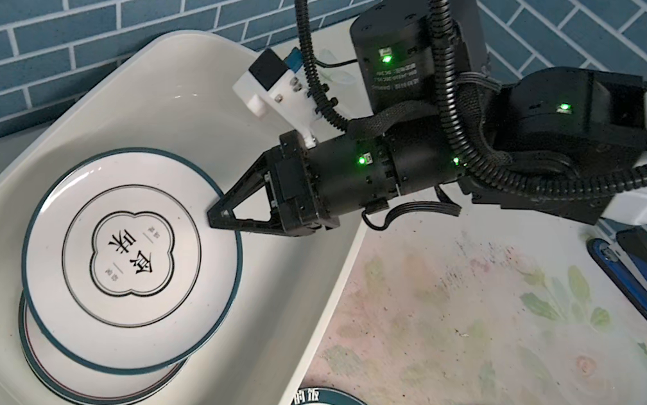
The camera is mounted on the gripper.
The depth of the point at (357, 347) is 0.513 metres.
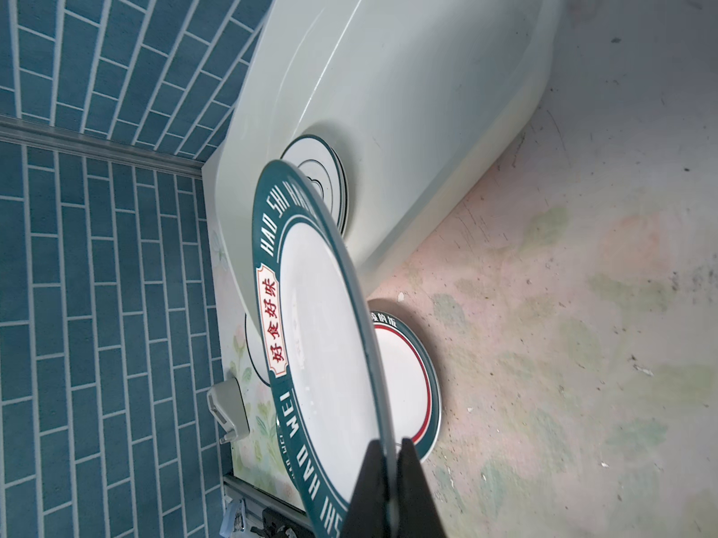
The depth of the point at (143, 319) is 0.715 metres.
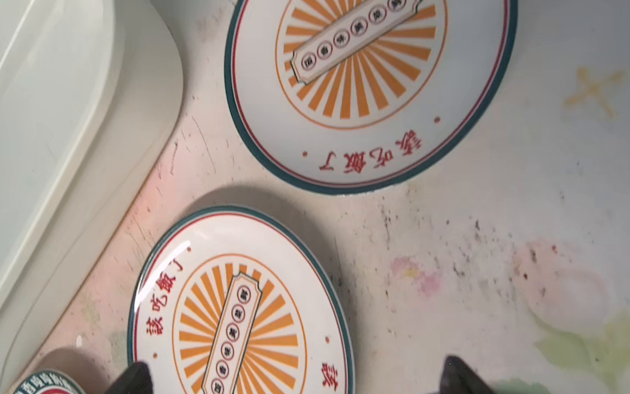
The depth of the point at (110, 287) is 0.318 metres.
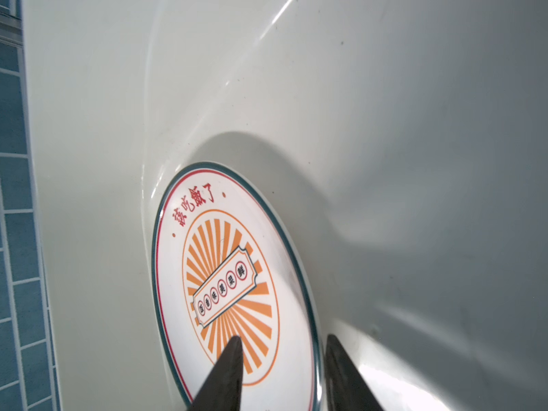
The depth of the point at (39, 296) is 0.458 metres.
